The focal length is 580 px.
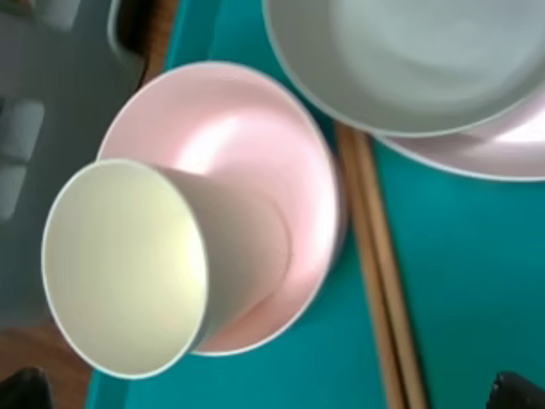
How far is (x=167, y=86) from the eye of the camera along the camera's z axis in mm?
245

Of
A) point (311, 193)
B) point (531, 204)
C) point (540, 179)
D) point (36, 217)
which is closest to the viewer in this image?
point (540, 179)

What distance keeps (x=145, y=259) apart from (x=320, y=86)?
3.85 inches

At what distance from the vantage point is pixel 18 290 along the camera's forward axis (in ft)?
0.984

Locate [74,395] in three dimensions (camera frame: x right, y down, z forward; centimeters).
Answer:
(-11.3, 10.9, 33.2)

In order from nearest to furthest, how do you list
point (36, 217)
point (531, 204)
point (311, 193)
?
point (531, 204) < point (311, 193) < point (36, 217)

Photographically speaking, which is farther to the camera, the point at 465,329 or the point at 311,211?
the point at 311,211

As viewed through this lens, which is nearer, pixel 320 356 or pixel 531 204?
pixel 531 204

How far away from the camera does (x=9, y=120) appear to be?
261mm

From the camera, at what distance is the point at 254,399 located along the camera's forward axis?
0.281 meters

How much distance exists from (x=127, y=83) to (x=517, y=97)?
19.0 centimetres

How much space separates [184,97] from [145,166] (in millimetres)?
65

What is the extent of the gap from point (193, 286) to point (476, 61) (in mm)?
147

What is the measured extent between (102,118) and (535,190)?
20.7 cm

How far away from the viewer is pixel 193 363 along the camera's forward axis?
297 millimetres

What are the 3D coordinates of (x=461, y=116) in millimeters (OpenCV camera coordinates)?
(73, -34, 224)

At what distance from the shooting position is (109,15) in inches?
10.80

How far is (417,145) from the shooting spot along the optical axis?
0.230 metres

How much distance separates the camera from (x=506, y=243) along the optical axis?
0.766 feet

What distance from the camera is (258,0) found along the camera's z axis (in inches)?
10.96

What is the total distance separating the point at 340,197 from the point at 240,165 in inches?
2.43

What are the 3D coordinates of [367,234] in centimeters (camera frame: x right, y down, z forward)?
(4.1, 1.3, 25.0)

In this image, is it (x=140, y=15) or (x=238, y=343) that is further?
(x=140, y=15)
